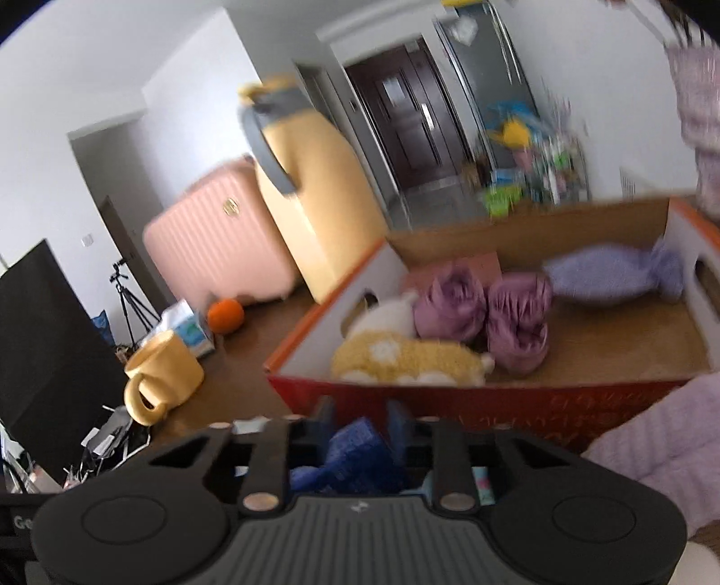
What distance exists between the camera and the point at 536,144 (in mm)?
1621

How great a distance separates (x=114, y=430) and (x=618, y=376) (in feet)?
1.766

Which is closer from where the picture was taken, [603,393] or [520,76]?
[603,393]

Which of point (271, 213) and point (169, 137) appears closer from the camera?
point (271, 213)

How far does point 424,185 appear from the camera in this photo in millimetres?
4285

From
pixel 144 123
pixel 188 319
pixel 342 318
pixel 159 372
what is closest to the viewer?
pixel 342 318

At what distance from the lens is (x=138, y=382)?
33.6 centimetres

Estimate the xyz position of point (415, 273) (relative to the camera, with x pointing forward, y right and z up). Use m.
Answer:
(0.346, 0.056, 0.053)

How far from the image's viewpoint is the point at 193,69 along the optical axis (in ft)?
6.734

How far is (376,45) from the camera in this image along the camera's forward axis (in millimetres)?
3227

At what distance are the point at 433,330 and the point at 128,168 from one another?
4235 millimetres

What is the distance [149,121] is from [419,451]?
3.897 m

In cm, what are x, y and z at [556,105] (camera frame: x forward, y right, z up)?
(146.7, 119.8, 134.9)

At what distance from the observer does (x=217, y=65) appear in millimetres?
2002

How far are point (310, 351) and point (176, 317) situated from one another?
35.7 cm

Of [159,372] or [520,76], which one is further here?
[520,76]

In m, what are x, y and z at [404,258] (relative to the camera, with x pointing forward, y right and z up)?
(0.368, 0.048, 0.074)

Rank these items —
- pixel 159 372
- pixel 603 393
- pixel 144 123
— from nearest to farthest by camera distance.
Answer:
pixel 603 393 < pixel 159 372 < pixel 144 123

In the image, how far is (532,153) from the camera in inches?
67.22

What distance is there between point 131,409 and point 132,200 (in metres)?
4.094

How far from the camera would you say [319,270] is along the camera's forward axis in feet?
1.382

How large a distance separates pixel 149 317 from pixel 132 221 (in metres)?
2.023

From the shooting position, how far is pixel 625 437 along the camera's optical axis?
8.9cm
